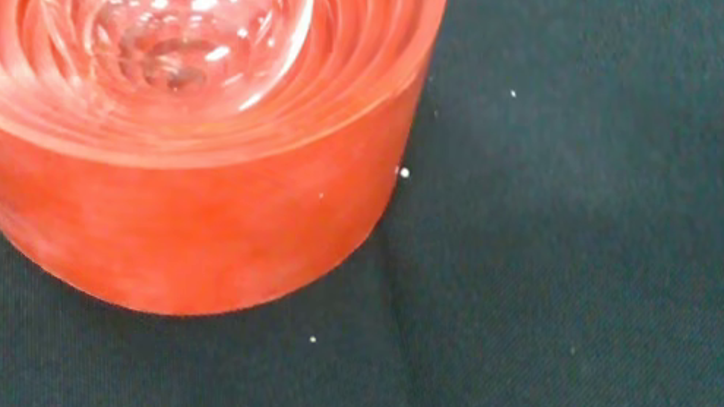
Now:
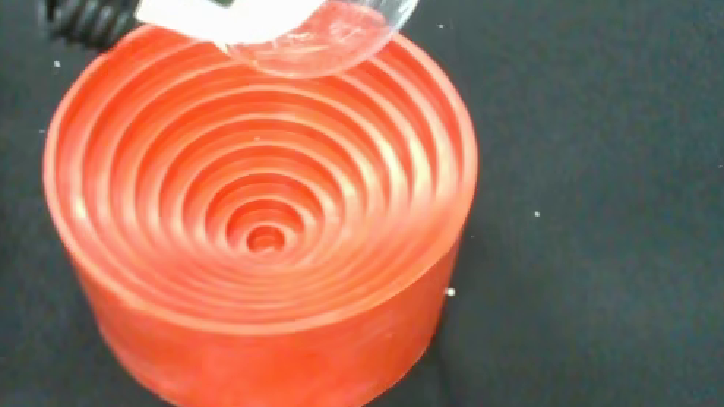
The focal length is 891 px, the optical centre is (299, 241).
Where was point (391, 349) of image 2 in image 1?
[322, 217]
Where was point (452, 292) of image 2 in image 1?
[406, 172]
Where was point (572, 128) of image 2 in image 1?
[561, 2]
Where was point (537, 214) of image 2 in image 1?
[513, 94]
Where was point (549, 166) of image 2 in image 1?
[531, 42]
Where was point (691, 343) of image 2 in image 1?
[681, 248]
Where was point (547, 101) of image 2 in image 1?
out of view
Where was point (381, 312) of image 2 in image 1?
[308, 156]
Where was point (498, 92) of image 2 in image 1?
out of view
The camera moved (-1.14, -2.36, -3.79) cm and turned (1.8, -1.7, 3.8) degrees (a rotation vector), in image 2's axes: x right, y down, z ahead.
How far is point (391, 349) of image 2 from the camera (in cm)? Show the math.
In image 1: (322, 217)
Lens distortion: small
Without the rotation = (322, 217) rotated by (-1.8, 1.7, -3.8) degrees = (348, 243)
Parallax in y = 243 - 349 = -106 px
Pixels from centre = 243 - 241 = 2 px
Depth = (focal length * move down - pixels from centre * move ahead) / parallax = (891 * (-2.36) - 2 * (-3.79)) / (-106) = (-2102.76 - (-7.58)) / (-106) = -2095.18 / (-106) = 19.8 cm
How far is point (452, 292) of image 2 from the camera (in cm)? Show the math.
In image 1: (406, 172)
Lens distortion: small
Without the rotation = (406, 172) rotated by (-1.8, 1.7, -3.8) degrees = (429, 192)
Parallax in y = 192 - 292 = -100 px
Pixels from centre = 192 - 241 = -49 px
Depth = (focal length * move down - pixels from centre * move ahead) / parallax = (891 * (-2.36) - (-49) * (-3.79)) / (-100) = (-2102.76 - 185.71) / (-100) = -2288.47 / (-100) = 22.9 cm
